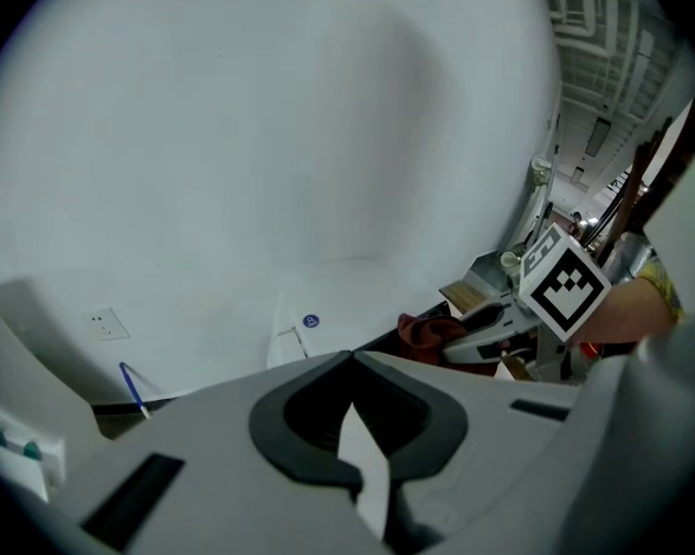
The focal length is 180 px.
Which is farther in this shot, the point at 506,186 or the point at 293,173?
the point at 506,186

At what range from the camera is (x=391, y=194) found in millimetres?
367

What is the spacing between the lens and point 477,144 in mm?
415

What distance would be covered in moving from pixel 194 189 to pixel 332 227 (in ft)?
0.778

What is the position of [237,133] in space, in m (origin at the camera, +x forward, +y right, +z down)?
(0.167, -0.142, -0.182)

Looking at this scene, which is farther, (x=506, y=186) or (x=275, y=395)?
(x=506, y=186)

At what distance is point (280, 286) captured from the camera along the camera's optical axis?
0.356m

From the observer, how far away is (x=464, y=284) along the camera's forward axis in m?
1.104

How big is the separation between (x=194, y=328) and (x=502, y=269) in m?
1.897

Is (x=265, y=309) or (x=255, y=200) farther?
(x=265, y=309)

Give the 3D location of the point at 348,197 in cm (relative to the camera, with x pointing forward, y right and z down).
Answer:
(31.7, 0.2, -15.2)

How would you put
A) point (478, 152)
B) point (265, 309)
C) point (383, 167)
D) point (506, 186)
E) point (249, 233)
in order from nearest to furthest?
point (249, 233)
point (383, 167)
point (265, 309)
point (478, 152)
point (506, 186)

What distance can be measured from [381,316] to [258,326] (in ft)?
0.955

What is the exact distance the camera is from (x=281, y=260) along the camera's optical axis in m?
0.323

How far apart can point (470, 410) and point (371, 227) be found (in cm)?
38.4

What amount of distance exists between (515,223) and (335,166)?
2118 mm

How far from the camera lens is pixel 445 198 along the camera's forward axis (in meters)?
0.488

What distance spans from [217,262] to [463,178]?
706 mm

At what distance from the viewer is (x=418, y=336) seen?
21.1 centimetres

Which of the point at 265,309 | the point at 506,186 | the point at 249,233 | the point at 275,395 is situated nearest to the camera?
the point at 275,395

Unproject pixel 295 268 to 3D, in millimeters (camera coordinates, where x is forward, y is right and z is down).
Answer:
(350, -104, -19)

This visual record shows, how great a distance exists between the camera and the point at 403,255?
539 millimetres

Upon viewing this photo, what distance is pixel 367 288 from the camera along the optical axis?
1.042 ft
